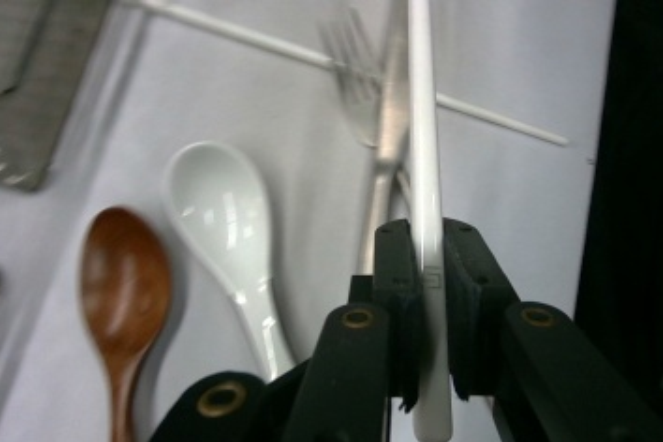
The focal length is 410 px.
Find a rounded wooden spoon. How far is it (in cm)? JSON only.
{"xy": [124, 289], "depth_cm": 17.3}
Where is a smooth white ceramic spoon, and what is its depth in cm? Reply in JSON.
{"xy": [223, 225], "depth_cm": 18.0}
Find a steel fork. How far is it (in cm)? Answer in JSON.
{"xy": [362, 77], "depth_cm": 20.2}
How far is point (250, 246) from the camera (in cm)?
17.8
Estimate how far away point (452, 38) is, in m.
0.206
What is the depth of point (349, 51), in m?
0.207
